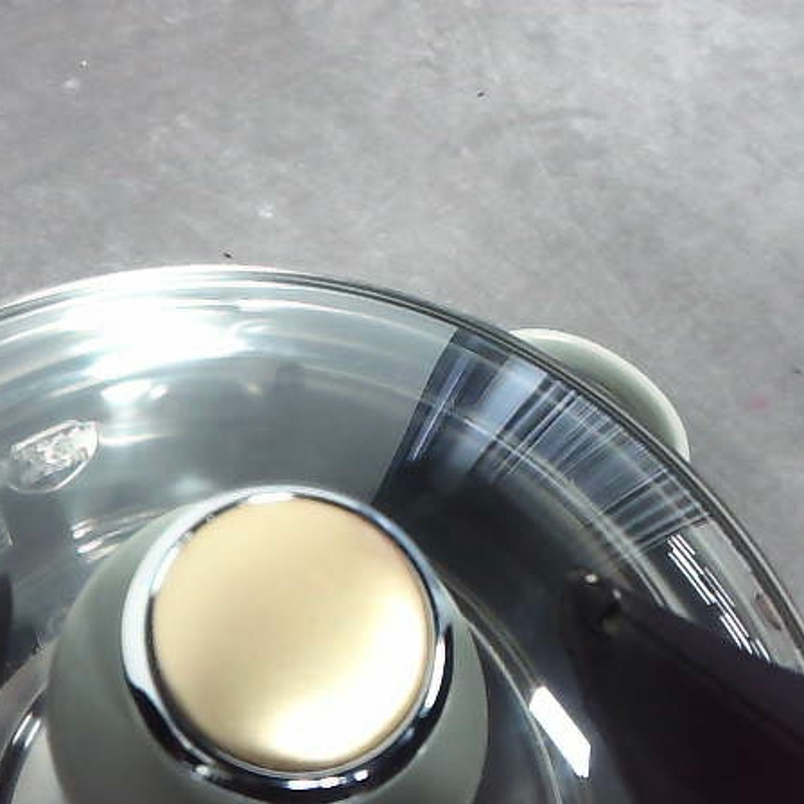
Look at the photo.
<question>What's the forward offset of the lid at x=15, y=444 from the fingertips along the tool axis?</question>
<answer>72 mm</answer>
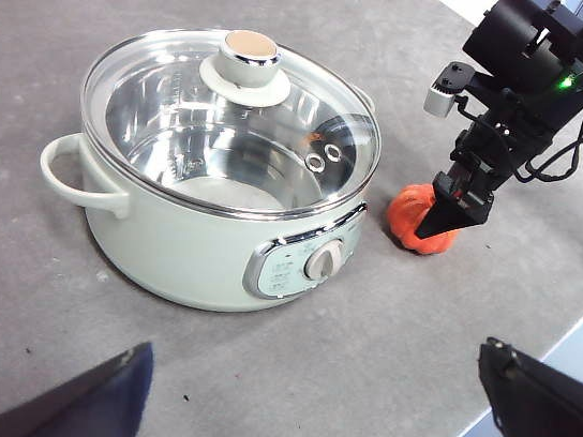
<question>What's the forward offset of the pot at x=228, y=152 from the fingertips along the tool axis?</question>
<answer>401 mm</answer>
